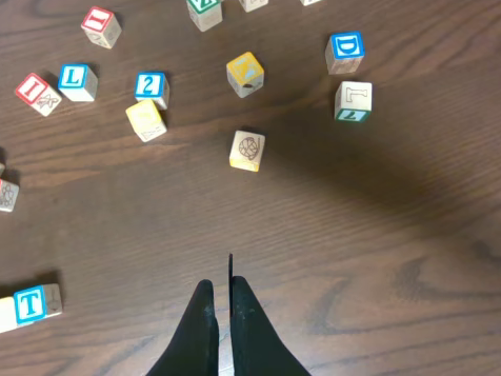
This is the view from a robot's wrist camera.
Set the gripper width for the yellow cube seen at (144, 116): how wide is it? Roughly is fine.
3 centimetres

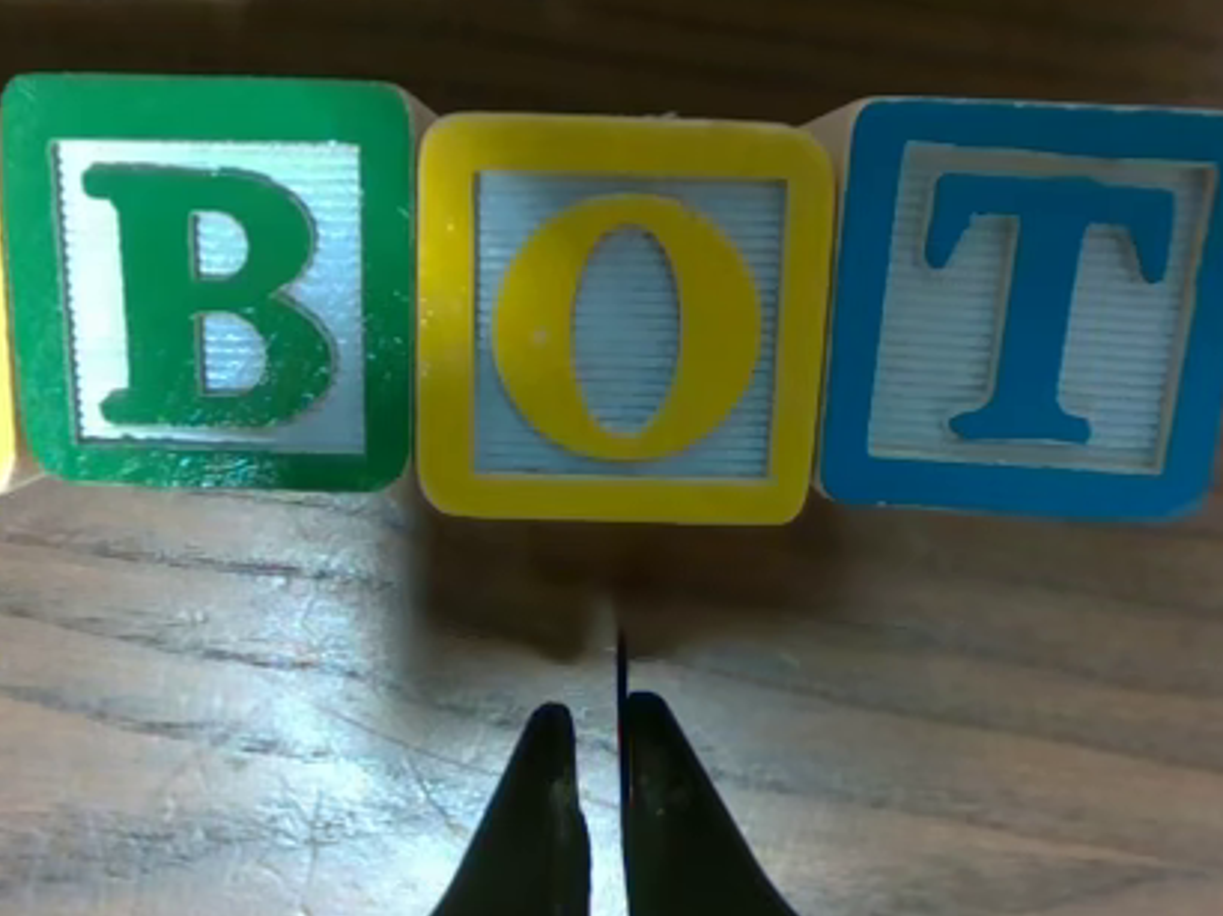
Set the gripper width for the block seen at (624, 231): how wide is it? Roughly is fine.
3 centimetres

